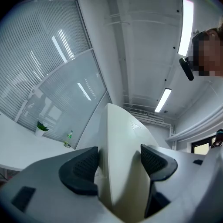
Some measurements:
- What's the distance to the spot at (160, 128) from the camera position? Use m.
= 2.97
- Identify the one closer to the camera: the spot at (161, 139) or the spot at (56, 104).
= spot at (56, 104)
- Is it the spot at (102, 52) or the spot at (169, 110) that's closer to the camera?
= spot at (102, 52)
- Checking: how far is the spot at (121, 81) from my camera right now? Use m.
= 2.69
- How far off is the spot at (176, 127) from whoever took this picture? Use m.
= 2.32
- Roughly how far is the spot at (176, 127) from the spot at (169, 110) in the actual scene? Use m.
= 0.98
